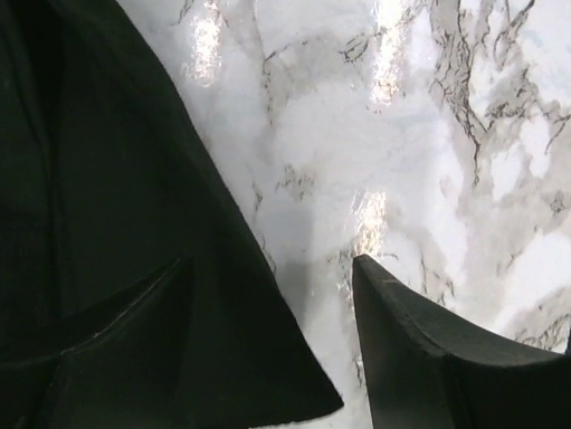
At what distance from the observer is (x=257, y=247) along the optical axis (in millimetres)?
185

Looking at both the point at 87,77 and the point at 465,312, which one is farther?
the point at 465,312

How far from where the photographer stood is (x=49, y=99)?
16.8cm

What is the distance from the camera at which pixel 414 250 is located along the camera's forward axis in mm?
197

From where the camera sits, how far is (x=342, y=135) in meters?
0.188

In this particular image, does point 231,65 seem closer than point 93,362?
No

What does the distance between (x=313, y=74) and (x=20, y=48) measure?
111 mm

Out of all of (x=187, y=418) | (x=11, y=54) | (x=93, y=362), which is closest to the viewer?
(x=93, y=362)

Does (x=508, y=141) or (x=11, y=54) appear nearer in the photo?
(x=11, y=54)

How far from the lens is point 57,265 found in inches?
7.11

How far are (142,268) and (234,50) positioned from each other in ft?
0.322

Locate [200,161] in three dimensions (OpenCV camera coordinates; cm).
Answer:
(-3.4, -2.1, 17.6)

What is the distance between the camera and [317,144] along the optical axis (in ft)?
0.614

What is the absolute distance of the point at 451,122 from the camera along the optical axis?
19.0 cm

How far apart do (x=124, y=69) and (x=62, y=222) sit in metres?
0.068

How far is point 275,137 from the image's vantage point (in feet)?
0.608

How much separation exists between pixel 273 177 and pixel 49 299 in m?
0.104

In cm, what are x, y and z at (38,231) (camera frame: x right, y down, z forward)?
(-9.8, 0.7, 17.5)

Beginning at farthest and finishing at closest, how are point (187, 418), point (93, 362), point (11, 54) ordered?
point (187, 418)
point (11, 54)
point (93, 362)

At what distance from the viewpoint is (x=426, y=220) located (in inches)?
7.69

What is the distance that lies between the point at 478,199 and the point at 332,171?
2.69 inches

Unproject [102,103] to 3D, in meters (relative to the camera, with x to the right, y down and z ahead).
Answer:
(-0.072, -0.044, 0.171)

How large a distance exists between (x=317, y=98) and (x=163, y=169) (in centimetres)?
7.0
